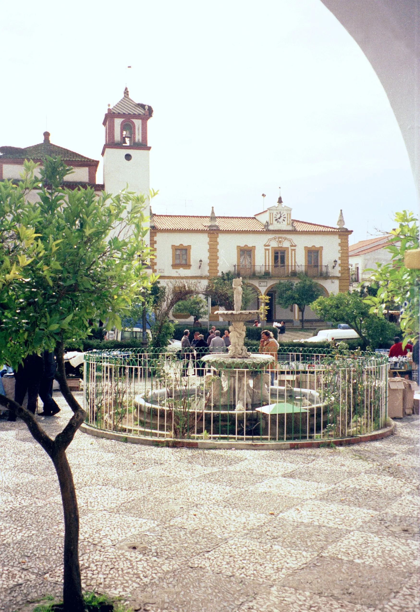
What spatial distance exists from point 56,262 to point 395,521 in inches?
139

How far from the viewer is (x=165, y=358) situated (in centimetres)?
991

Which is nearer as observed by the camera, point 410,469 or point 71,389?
point 410,469

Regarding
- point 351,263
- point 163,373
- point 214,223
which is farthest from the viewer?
point 351,263

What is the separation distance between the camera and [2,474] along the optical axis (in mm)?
5855

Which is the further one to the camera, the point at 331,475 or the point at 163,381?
the point at 163,381

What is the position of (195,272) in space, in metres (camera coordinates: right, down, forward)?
(-1.08, -2.49, 39.69)

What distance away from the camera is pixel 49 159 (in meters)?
3.43

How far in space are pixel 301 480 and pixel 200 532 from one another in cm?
170

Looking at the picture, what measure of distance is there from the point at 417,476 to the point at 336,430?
1827 mm

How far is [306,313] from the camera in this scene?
135ft

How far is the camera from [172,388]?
793cm

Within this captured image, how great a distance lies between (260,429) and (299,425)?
54 centimetres

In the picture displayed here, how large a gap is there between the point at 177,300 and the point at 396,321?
10.4 meters

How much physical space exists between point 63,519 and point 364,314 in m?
15.2

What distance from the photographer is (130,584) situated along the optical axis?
345cm

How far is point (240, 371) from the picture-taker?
9.30m

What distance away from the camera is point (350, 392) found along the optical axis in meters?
7.87

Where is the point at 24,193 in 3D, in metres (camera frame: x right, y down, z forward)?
(-1.16, -0.71, 3.38)

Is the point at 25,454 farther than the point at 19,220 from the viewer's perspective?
Yes

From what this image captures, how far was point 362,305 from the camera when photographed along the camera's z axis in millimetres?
18047

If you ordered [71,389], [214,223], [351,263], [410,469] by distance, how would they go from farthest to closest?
[351,263] > [214,223] > [71,389] > [410,469]

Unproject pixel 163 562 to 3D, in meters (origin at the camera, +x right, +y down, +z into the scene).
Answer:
(-0.32, 1.78, 3.74)
